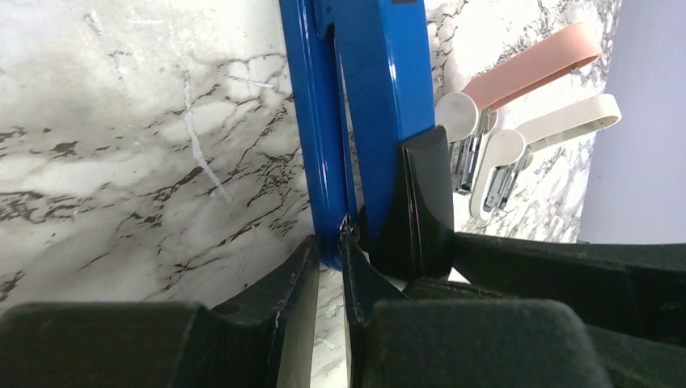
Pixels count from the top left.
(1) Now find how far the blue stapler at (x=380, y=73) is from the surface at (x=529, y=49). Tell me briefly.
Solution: Just about 9.4 centimetres.
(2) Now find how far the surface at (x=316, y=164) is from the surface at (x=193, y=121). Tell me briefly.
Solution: Just about 4.7 centimetres.
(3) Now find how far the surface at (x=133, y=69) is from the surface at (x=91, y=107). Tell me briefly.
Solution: Just about 1.5 centimetres.
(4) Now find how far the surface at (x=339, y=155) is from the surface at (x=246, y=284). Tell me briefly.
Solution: Just about 6.1 centimetres.
